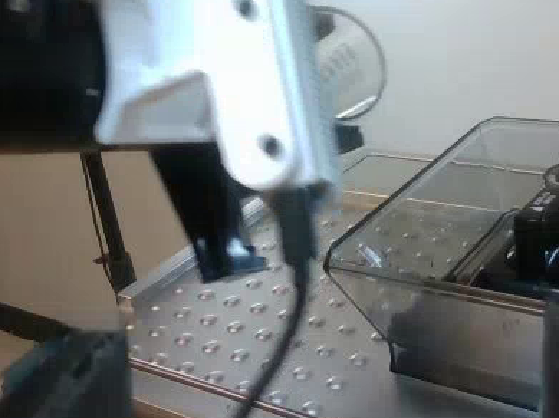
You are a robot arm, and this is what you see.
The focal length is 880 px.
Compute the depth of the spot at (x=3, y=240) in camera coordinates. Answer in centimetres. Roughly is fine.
252 centimetres or so.
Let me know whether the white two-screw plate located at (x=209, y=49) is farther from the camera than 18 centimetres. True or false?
True
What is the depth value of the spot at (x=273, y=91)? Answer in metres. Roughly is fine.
Estimated at 0.25 metres.
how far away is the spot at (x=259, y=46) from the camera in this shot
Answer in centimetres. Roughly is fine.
26 centimetres or so.
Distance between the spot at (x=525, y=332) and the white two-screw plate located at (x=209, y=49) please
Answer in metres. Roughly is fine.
Just about 0.16 metres.
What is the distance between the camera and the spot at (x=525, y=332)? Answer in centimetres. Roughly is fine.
About 33 centimetres from the camera.
